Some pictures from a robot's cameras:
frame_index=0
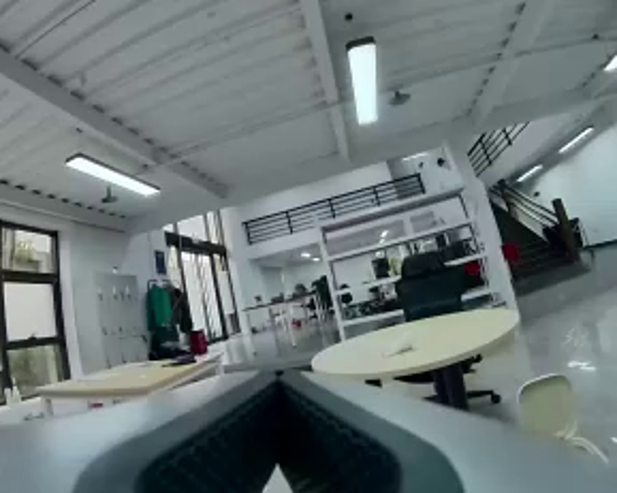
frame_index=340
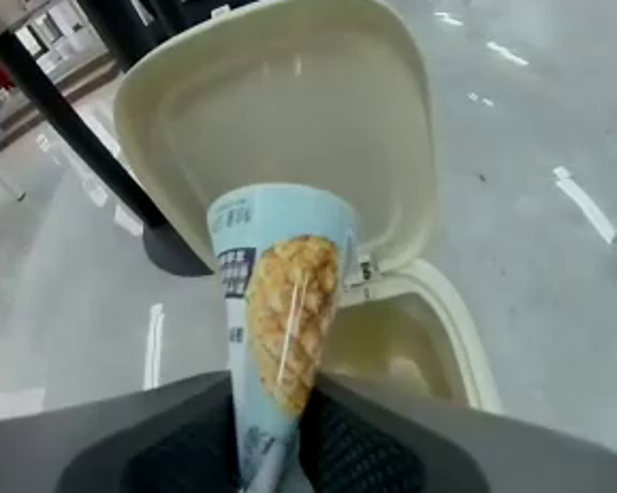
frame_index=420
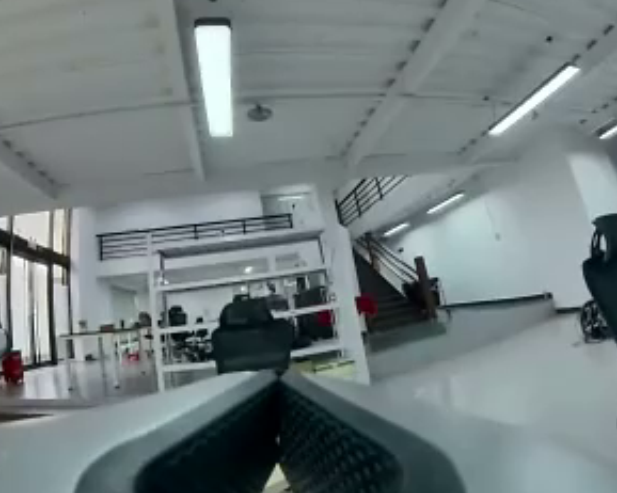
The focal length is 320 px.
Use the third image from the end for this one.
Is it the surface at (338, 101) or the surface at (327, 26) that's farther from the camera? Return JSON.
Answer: {"estimate": "surface at (338, 101)"}
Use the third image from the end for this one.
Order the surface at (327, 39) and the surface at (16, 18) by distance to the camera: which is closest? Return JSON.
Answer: {"estimate": "surface at (16, 18)"}
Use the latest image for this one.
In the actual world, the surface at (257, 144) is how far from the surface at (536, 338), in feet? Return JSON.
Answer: {"estimate_ft": 14.3}
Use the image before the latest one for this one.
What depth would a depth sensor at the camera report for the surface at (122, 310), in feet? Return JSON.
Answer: {"estimate_ft": 2.9}
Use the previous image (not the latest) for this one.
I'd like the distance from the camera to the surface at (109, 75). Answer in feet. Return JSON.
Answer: {"estimate_ft": 7.6}
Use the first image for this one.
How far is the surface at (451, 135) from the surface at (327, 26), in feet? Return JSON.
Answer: {"estimate_ft": 9.2}
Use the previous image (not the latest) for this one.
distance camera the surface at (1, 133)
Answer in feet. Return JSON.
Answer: {"estimate_ft": 8.1}
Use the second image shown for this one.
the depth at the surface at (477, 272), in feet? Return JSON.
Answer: {"estimate_ft": 2.2}
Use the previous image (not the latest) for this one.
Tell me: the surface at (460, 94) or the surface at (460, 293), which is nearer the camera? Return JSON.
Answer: {"estimate": "surface at (460, 293)"}
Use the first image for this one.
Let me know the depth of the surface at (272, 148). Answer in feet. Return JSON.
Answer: {"estimate_ft": 12.8}
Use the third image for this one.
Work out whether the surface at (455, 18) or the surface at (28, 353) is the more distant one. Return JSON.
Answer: {"estimate": "surface at (28, 353)"}
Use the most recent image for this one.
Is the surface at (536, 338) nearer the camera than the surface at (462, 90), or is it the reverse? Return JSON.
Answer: {"estimate": "surface at (462, 90)"}
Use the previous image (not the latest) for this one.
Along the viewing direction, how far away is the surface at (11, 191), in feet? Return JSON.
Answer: {"estimate_ft": 5.0}
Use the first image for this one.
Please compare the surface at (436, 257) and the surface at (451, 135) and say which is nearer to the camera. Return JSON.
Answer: {"estimate": "surface at (436, 257)"}
